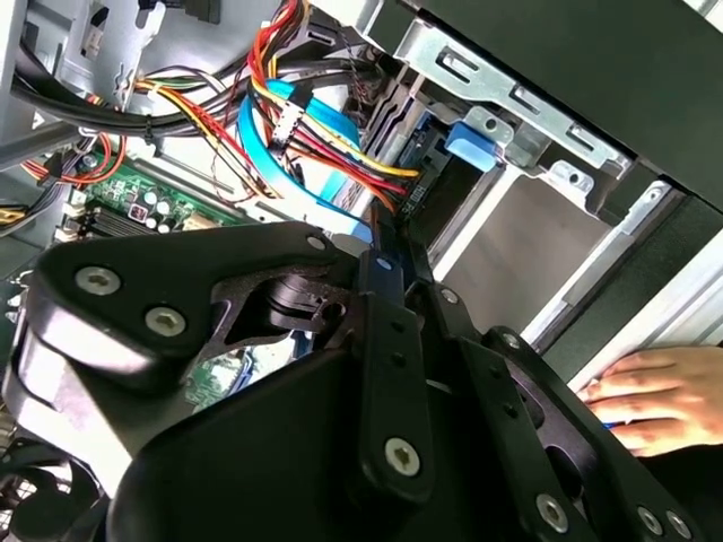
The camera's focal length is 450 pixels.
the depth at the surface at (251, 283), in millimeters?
95 mm

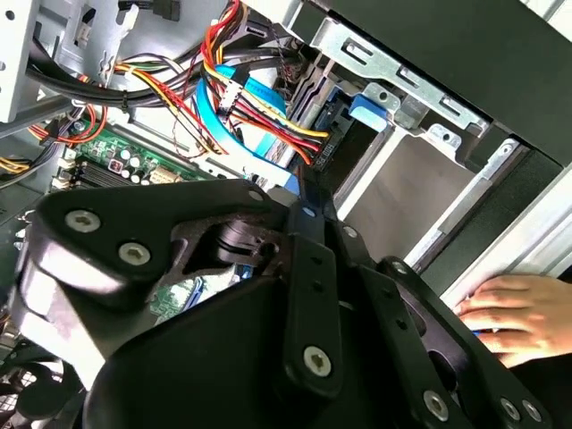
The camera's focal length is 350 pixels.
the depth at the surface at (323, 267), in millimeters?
94 mm

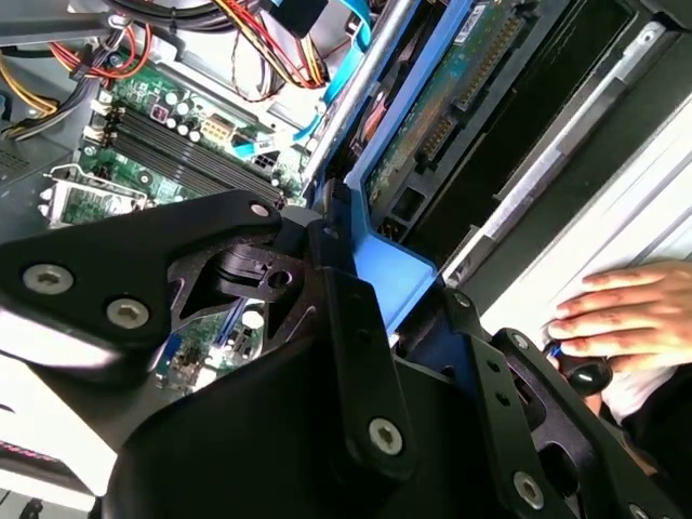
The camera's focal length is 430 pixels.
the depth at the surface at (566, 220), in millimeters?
178 mm

